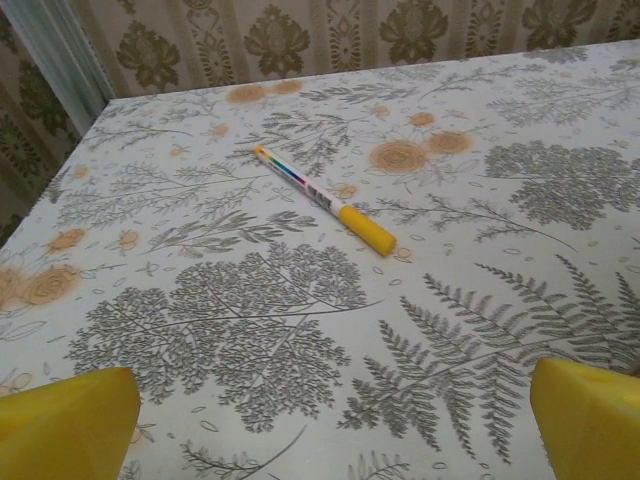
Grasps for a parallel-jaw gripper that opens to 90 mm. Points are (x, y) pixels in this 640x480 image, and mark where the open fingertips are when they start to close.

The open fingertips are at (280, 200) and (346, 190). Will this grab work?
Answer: Yes

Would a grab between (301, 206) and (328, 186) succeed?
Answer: Yes

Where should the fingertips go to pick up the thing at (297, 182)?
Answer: [[296, 206], [332, 185]]

